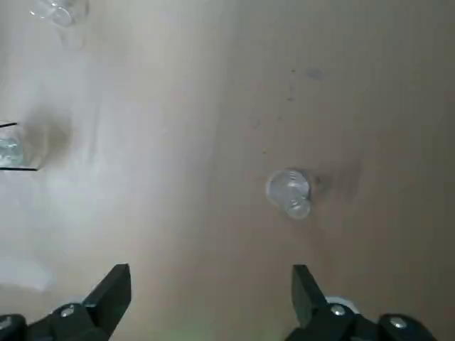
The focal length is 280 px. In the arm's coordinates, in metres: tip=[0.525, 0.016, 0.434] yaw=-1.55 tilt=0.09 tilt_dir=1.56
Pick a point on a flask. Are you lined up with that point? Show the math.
Flask: at (290, 192)
Where the gripper would land: (244, 174)
Offset right in the picture: about 0.096 m
Offset up in the picture: about -0.037 m
Picture right, in the arm's axes = (cos(yaw), sin(yaw)) = (cos(-1.55), sin(-1.55)) = (0.021, -1.000)
Picture up, in the arm's axes = (-sin(yaw), cos(yaw)) = (1.000, 0.021)
Move = offset right * picture right + offset up * picture up = 0.096 * (0.021, -1.000) + (-0.037) * (1.000, 0.021) = (-0.035, -0.097) m
Goal = tip + move = (0.525, 0.016) + (-0.035, -0.097) = (0.490, -0.081) m
Distance to move = sqrt((-0.035)^2 + (-0.097)^2) = 0.103 m
Lined up (within 0.02 m)? 0.103 >= 0.02, so no
